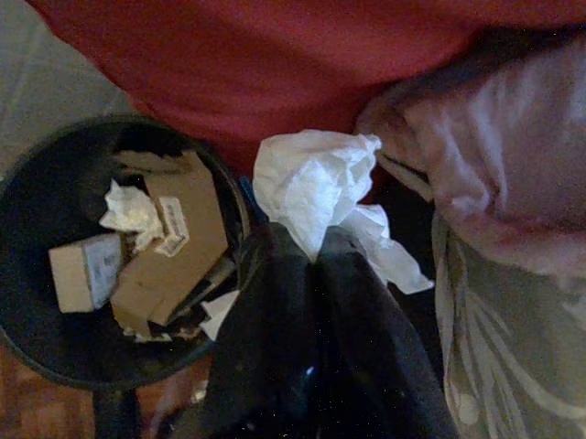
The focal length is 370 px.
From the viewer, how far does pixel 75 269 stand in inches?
18.28

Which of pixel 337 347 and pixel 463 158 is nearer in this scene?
pixel 337 347

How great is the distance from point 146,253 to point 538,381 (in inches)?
18.68

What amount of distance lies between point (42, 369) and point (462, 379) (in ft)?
1.43

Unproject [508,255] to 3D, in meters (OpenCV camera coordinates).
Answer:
(0.135, 0.024, 0.227)

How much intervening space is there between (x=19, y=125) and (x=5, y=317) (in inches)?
11.68

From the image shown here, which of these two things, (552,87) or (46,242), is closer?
(552,87)

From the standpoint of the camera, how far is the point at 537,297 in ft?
0.84

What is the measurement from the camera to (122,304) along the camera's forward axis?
1.591 feet

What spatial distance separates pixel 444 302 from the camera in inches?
15.12

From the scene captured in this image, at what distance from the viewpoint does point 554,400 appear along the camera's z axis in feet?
0.84

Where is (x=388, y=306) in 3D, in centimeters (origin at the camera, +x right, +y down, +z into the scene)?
(1.6, 1.5, 6.2)

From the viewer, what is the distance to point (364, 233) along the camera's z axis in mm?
95

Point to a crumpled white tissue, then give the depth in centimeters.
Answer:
(316, 183), 8.0 centimeters

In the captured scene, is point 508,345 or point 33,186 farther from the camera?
point 33,186

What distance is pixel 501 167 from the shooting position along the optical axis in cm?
24.2

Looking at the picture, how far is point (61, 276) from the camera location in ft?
1.51

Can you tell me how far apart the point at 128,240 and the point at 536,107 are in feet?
1.71
